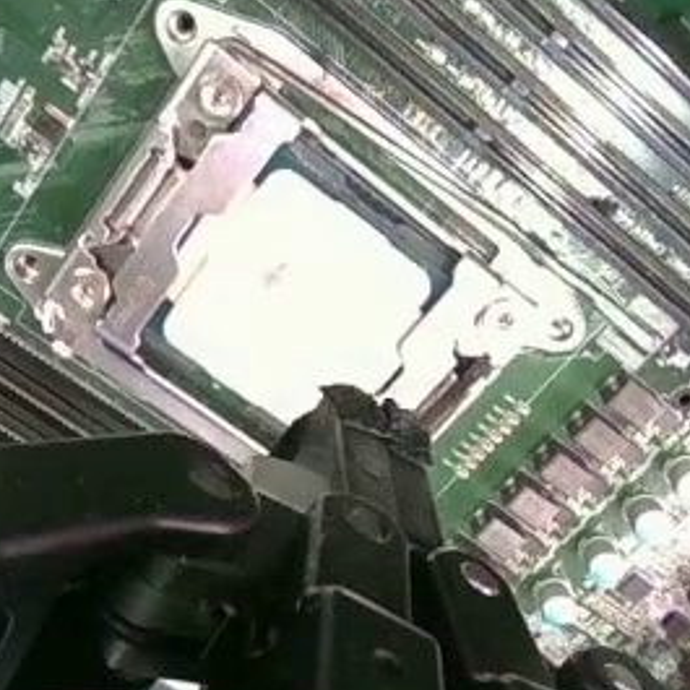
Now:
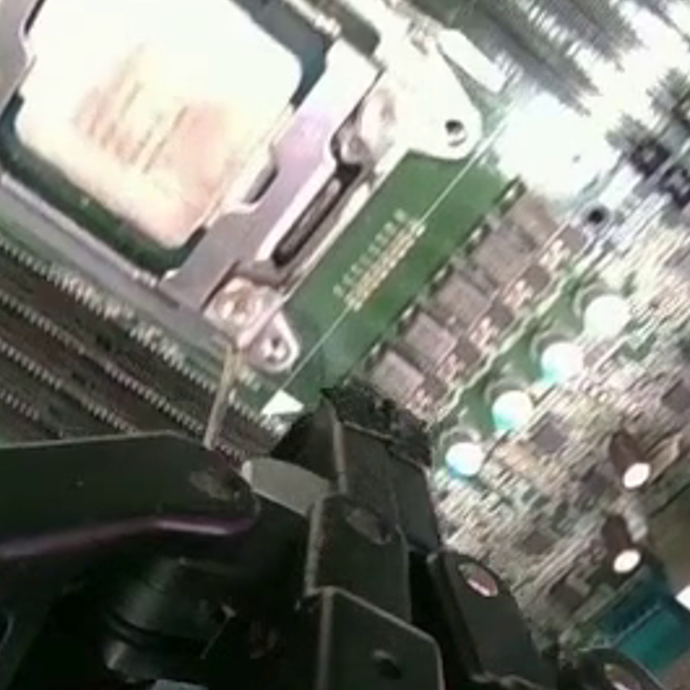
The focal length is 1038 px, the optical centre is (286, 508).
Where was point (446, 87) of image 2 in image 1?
[556, 292]
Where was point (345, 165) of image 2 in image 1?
[463, 359]
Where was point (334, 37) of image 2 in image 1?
[461, 255]
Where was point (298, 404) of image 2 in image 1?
hidden
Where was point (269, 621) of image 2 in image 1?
on the gripper
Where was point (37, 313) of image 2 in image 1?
hidden
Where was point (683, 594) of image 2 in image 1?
out of view
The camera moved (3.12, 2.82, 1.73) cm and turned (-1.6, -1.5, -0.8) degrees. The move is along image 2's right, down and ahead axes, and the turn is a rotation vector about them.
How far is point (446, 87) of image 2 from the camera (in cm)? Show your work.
Match in image 1: (556, 292)
Lens distortion: small
Corrected for the turn = (556, 292) rotated by (1.6, 1.5, 0.8) degrees = (590, 264)
Parallax in y = 264 - 87 = 177 px
Pixels from centre = 264 - 508 = -244 px
Depth = (focal length × move down - pixels from centre × move ahead) / parallax = (1038 × 2.82 - (-244) × 1.73) / 177 = (2927.16 - (-422.12)) / 177 = 3349.28 / 177 = 18.9 cm
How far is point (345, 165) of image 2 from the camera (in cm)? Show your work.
Match in image 1: (463, 359)
Lens distortion: small
Corrected for the turn = (463, 359) rotated by (1.6, 1.5, 0.8) degrees = (494, 331)
Parallax in y = 331 - 165 = 166 px
Pixels from centre = 331 - 508 = -177 px
Depth = (focal length × move down - pixels from centre × move ahead) / parallax = (1038 × 2.82 - (-177) × 1.73) / 166 = (2927.16 - (-306.21)) / 166 = 3233.37 / 166 = 19.5 cm
